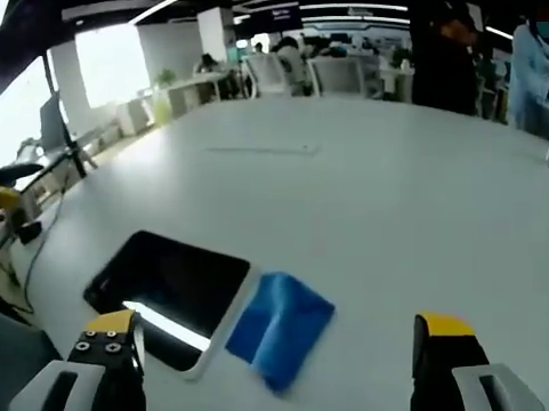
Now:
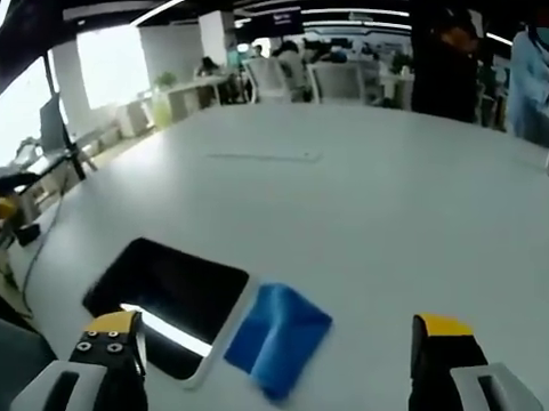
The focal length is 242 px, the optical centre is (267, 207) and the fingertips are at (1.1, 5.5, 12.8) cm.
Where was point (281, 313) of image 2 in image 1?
[283, 302]
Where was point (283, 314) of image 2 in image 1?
[285, 303]
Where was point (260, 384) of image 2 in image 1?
[262, 373]
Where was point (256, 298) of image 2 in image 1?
[257, 288]
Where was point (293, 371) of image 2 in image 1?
[295, 360]
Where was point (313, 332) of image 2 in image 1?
[315, 321]
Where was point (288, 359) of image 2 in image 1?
[290, 347]
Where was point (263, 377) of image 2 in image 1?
[264, 366]
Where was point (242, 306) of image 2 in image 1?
[243, 296]
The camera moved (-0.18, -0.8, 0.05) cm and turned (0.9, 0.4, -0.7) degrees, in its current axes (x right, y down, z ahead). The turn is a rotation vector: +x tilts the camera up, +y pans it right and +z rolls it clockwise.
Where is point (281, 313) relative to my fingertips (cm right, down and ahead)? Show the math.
Same point in image 1: (283, 302)
Lens distortion: small
Without the rotation = (283, 302) rotated by (-0.9, -0.4, 0.7) degrees = (280, 307)
Disparity in y = 307 − 313 = -6 px, too small to triangulate
Estimated depth ≈ 22.2 cm
Right of the camera ≈ 1.4 cm
Down from the camera ≈ 10.4 cm
From the fingertips = (right, down, depth) − fingertips = (1.4, 10.4, 22.2) − (1.1, 5.5, 12.8) = (0.3, 4.9, 9.4) cm
Between the fingers? no
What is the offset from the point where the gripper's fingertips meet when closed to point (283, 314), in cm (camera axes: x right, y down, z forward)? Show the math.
Same point in image 1: (285, 303)
Lens distortion: small
Without the rotation = (285, 303) rotated by (-0.9, -0.4, 0.7) degrees = (282, 308)
Disparity in y = 308 − 314 = -6 px, too small to triangulate
Estimated depth ≈ 22.1 cm
Right of the camera ≈ 1.6 cm
Down from the camera ≈ 10.5 cm
From the fingertips = (right, down, depth) − fingertips = (1.6, 10.5, 22.1) − (1.1, 5.5, 12.8) = (0.5, 5.0, 9.3) cm
Between the fingers? no
